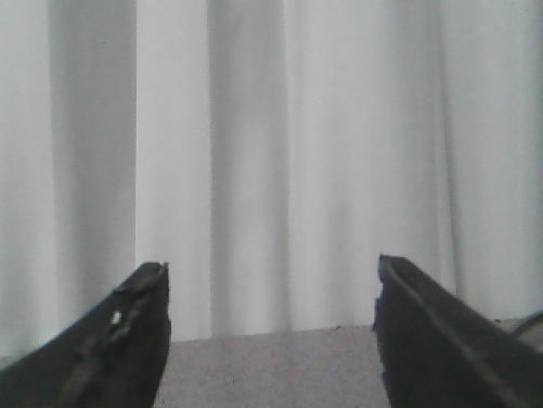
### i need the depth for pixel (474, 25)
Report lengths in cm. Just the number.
60

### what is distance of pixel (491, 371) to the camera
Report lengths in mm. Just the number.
72

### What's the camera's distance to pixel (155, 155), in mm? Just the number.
597

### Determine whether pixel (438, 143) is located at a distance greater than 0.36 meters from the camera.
yep

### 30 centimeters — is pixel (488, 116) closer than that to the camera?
nope

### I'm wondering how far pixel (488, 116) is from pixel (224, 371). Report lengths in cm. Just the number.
41

